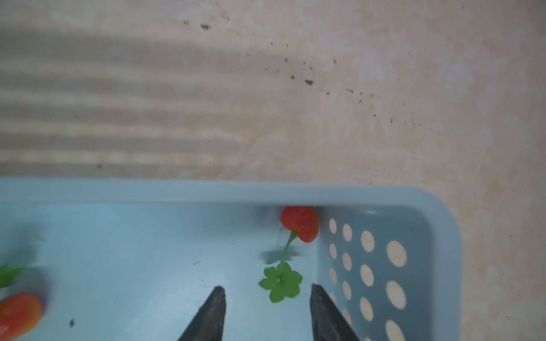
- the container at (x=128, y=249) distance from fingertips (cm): 9.2
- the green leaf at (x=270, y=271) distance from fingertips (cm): 3.1
